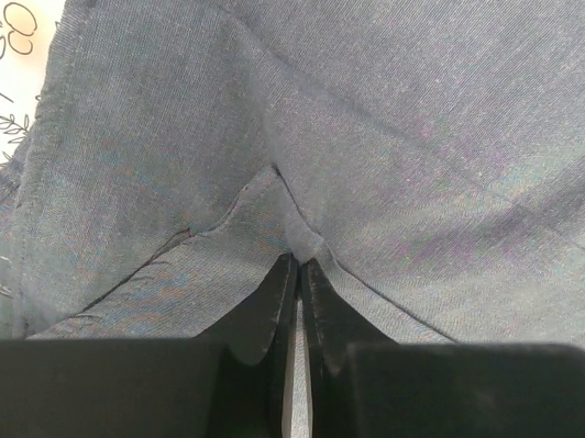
ok so pixel (258, 29) and pixel (154, 278), which one is further away from the camera in this shot Pixel (154, 278).
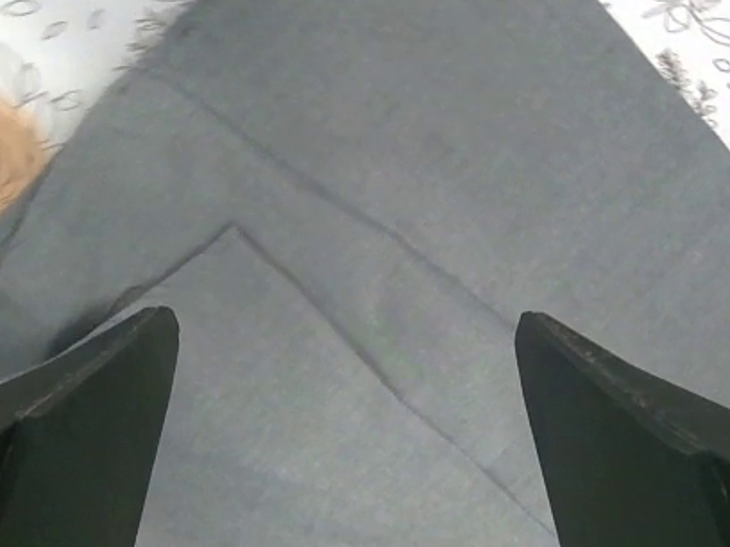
ok so pixel (444, 11) and pixel (476, 481), which one is further away from the camera in this shot Pixel (476, 481).
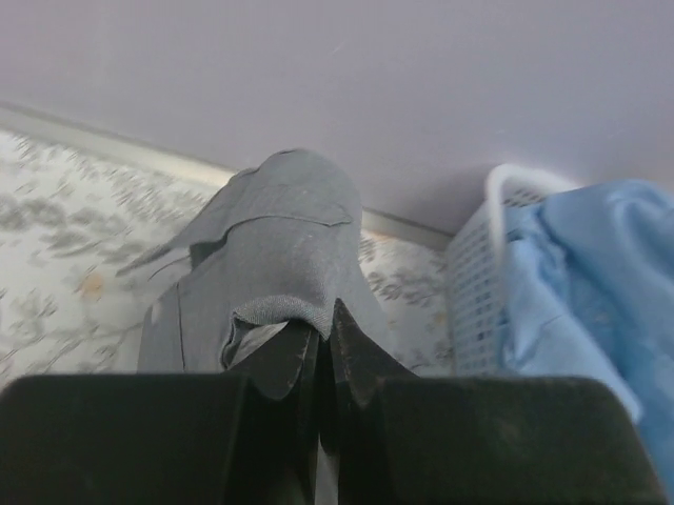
ok so pixel (53, 400) and pixel (437, 288), which one is further away from the camera in this shot Pixel (437, 288).
